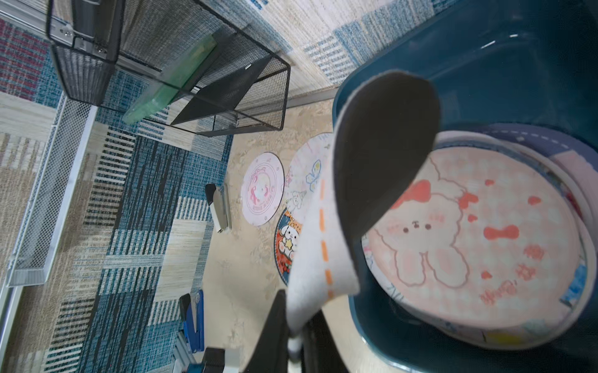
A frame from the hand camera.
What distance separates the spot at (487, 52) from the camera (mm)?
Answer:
273 mm
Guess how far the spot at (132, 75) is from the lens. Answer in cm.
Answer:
57.8 cm
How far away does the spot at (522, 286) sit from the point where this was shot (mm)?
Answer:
189 mm
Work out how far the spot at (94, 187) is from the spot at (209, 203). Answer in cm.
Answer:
28.5 cm
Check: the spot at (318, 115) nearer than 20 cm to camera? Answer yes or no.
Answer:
no
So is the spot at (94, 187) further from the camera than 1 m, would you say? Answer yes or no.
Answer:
no
